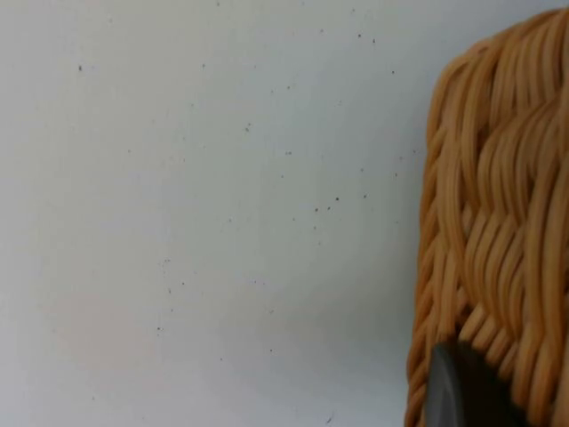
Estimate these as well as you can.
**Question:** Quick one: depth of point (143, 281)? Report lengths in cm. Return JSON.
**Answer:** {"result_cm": 18.0}

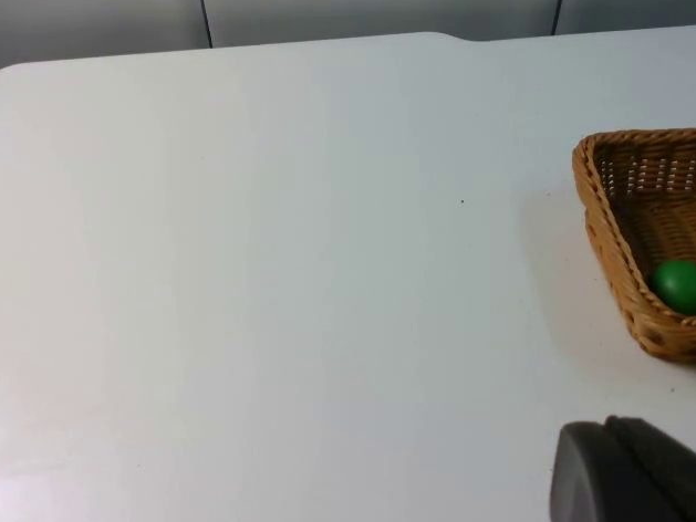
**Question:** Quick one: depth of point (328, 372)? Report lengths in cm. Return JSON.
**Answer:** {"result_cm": 45.6}

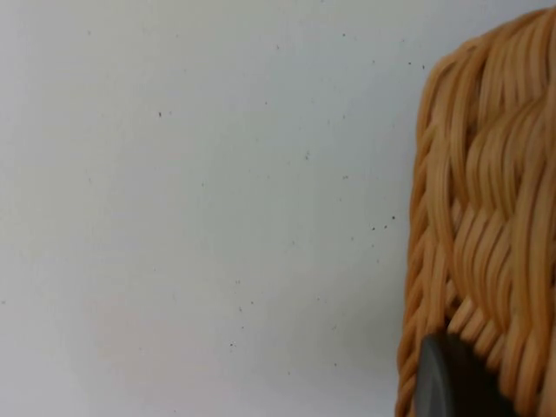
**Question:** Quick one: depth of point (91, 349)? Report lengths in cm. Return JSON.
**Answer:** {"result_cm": 17.5}

